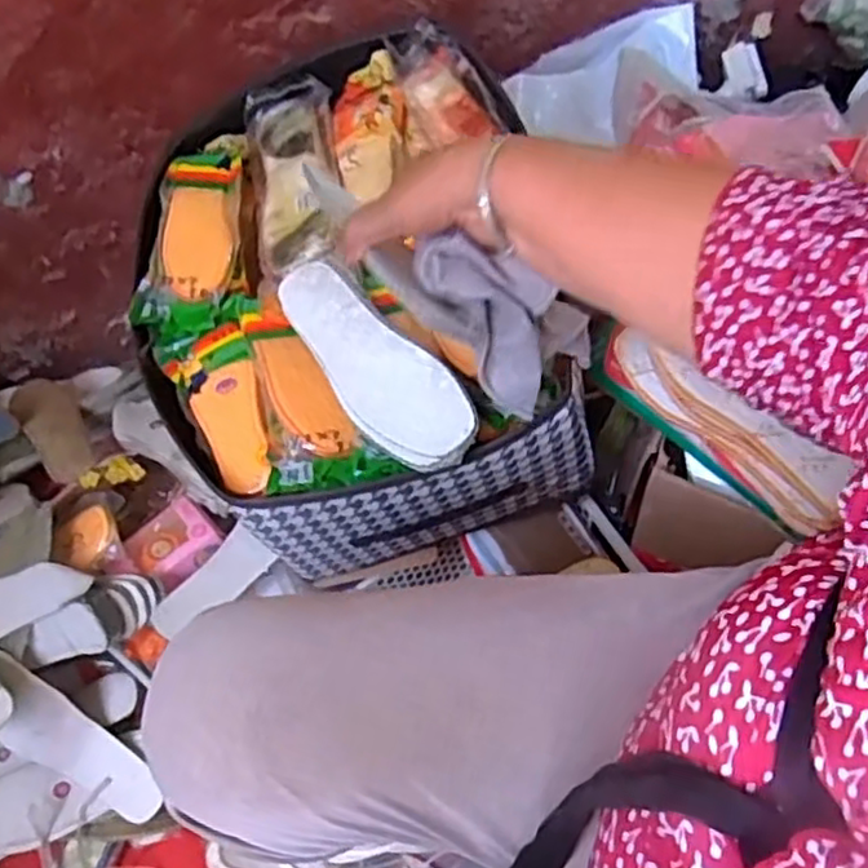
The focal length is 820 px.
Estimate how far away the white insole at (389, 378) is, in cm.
61.6
